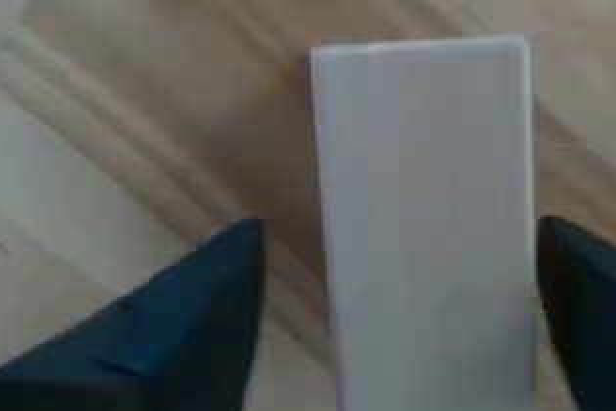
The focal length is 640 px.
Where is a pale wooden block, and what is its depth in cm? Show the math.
Position in the image: (419, 173)
Opposite edges: (326, 259), (535, 247)
Apparent span = sqrt((535 - 326)**2 + (259 - 247)**2) = 209 px
Actual span ~ 3.0 cm
Depth = focal length * actual span / apparent span = 640 * 3.0 / 209 = 9.2 cm
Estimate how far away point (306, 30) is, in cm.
11.4
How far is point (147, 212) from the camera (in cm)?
11.6
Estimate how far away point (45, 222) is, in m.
0.114
